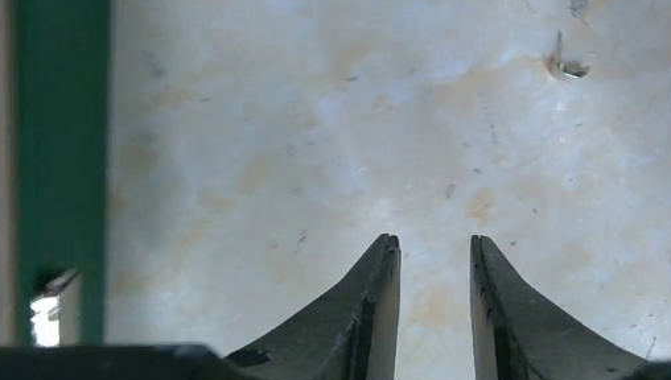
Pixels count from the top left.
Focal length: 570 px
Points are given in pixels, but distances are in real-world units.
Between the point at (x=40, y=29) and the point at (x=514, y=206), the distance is 168mm.
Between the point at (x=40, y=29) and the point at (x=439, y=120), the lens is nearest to the point at (x=40, y=29).
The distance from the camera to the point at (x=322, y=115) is 213mm.
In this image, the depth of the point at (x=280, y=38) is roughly 205mm.
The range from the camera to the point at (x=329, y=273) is 233mm.
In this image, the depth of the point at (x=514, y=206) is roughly 225mm.
